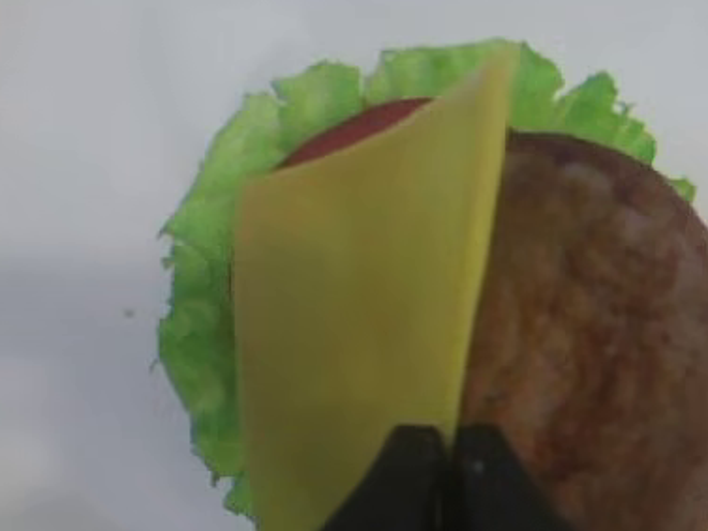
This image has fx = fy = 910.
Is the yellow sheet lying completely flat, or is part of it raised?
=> Part of it is raised
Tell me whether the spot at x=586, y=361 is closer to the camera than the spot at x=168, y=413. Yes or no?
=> Yes
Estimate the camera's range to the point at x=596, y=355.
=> Around 159 millimetres
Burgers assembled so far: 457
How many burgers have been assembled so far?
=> 457 burgers
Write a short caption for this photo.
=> Burger fillings layered on a pale surface
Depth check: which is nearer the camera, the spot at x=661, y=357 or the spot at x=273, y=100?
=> The spot at x=661, y=357
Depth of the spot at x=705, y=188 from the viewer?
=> Around 194 millimetres
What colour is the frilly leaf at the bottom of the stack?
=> The frilly leaf is light green.
